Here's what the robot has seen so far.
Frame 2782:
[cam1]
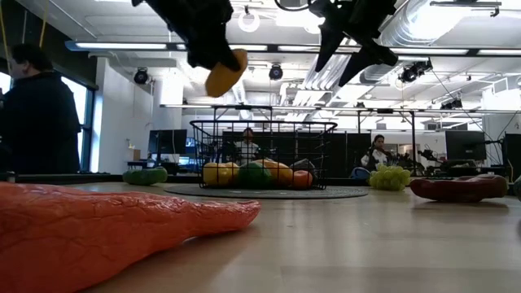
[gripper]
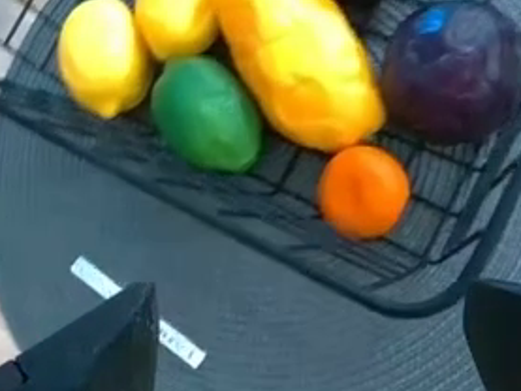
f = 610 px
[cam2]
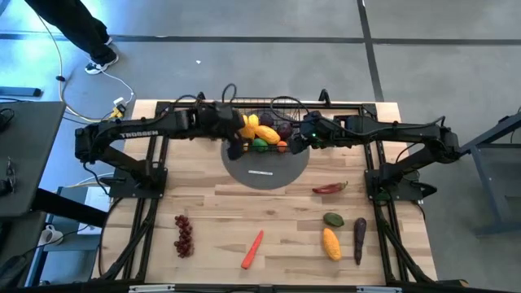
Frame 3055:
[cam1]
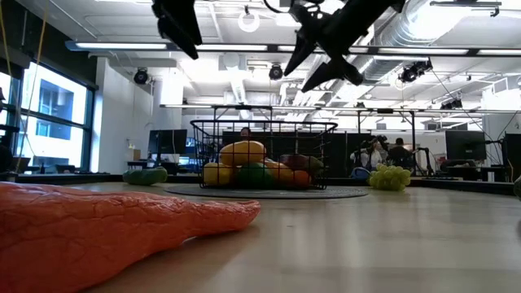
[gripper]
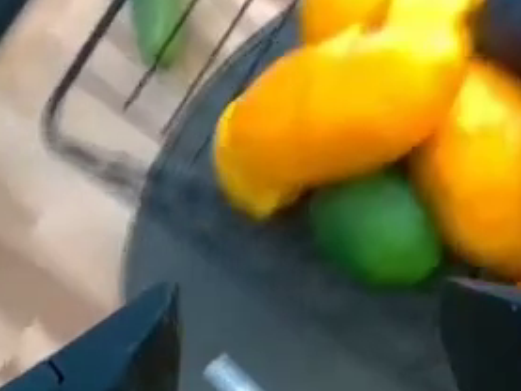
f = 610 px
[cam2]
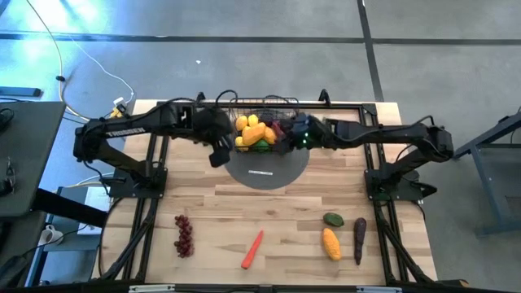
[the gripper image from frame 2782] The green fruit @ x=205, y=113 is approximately 2.3 inches in width.
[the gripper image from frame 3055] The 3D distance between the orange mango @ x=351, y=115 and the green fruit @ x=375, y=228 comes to 2.0 inches.
